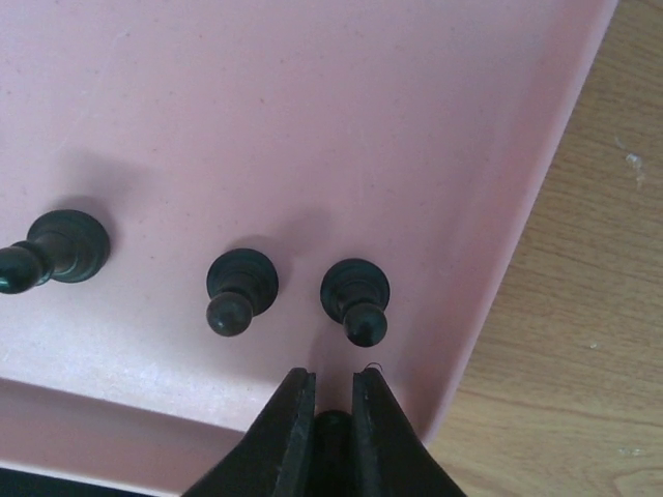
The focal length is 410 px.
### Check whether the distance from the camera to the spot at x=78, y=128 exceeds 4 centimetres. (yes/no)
Yes

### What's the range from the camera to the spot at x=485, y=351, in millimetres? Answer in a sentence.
Measured from the camera, the spot at x=485, y=351 is 104 millimetres away.

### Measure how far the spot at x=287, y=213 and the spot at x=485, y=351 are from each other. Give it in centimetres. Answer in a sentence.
The direct distance between the spot at x=287, y=213 and the spot at x=485, y=351 works out to 6.2 centimetres.

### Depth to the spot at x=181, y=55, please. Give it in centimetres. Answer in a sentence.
The depth of the spot at x=181, y=55 is 8.1 centimetres.

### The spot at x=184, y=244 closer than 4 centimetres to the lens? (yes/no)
No

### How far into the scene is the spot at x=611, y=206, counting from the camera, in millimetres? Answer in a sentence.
From where the picture was taken, the spot at x=611, y=206 is about 97 millimetres away.

